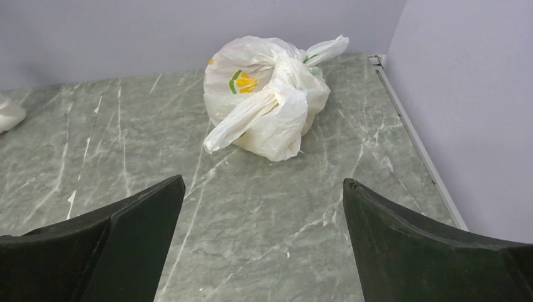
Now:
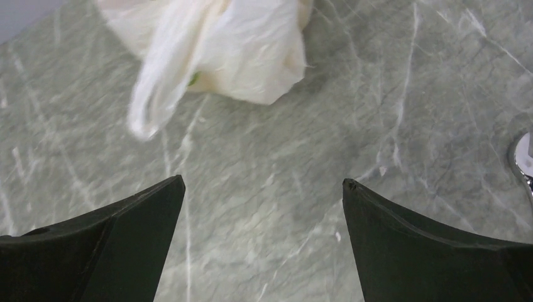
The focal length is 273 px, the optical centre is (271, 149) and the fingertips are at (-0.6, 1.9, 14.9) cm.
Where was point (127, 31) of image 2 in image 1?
[215, 101]
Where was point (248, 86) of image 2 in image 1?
[270, 146]
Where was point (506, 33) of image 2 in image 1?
[402, 173]
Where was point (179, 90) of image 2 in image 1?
[236, 135]
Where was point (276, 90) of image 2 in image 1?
[281, 155]
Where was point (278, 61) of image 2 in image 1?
[289, 140]
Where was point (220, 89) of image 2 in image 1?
[251, 145]
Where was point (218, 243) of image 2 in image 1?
[209, 238]
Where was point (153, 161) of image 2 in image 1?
[184, 176]
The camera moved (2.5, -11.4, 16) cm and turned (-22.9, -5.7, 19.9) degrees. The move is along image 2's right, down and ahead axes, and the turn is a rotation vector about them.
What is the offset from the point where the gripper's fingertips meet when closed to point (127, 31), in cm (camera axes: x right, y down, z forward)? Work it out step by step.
In image 1: (215, 101)
Lens distortion: small
With the camera's turn undone = (215, 101) rotated by (22.9, 5.7, -19.9) degrees = (201, 0)
Disparity in x = 201 - 127 = 74 px
Pixels from centre = 201 - 271 = -70 px
Depth = (focal length * move right - pixels from centre * move ahead) / disparity = (273 * 2.5 - (-70) * 16) / 74 = (682.5 - (-1120)) / 74 = 1802.5 / 74 = 24.4 cm
Right of the camera ≈ -13.0 cm
Down from the camera ≈ -10.7 cm
From the fingertips = (right, down, depth) - fingertips = (-13.0, -10.7, 24.4) - (-0.6, 1.9, 14.9) = (-12.4, -12.6, 9.5) cm
Between the fingers? no
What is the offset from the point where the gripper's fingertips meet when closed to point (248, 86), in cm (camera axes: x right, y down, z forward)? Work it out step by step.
In image 1: (270, 146)
Lens distortion: small
With the camera's turn undone = (270, 146) rotated by (22.9, 5.7, -19.9) degrees = (277, 28)
Disparity in y = 28 - 86 = -58 px
Pixels from centre = 28 - 149 = -121 px
Depth = (focal length * move down - pixels from centre * move ahead) / disparity = (273 * (-11.4) - (-121) * 16) / (-58) = (-3112.2 - (-1936)) / (-58) = -1176.2 / (-58) = 20.3 cm
Right of the camera = (x - centre x) * depth / focal length = (248 - 271) * 20.3 / 273 = -1.7 cm
Down from the camera = (y - centre y) * depth / focal length = (86 - 149) * 20.3 / 273 = -4.7 cm
From the fingertips = (right, down, depth) - fingertips = (-1.7, -4.7, 20.3) - (-0.6, 1.9, 14.9) = (-1.1, -6.6, 5.4) cm
Between the fingers? no
